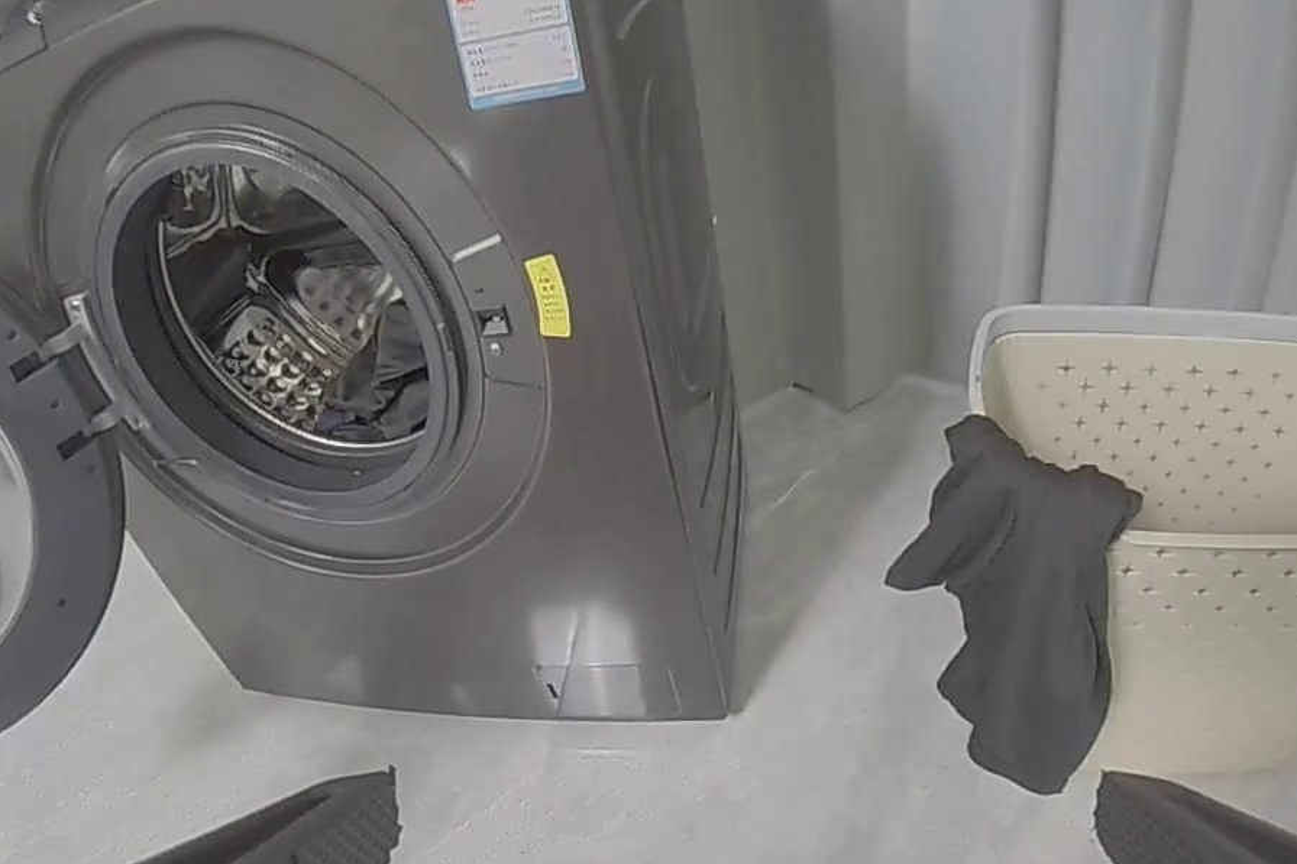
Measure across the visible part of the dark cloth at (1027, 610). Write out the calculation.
Physical size: about 14.9 cm
Opposite edges: (897, 557), (1107, 644)
Apparent size = sqrt((1107 - 897)^2 + (644 - 557)^2) = 227 px
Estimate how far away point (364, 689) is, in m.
0.732
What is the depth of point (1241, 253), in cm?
97.0
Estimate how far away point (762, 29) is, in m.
0.896
